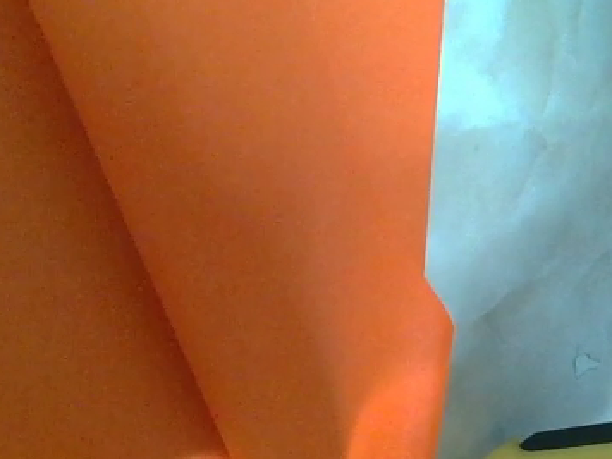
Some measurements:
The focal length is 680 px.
point (348, 16) or point (552, 413) in front: point (348, 16)
farther from camera (point (40, 64) vs point (595, 191)): point (595, 191)
nearest pick (point (210, 208), point (533, 200)): point (210, 208)
camera depth of point (559, 124): 14 centimeters
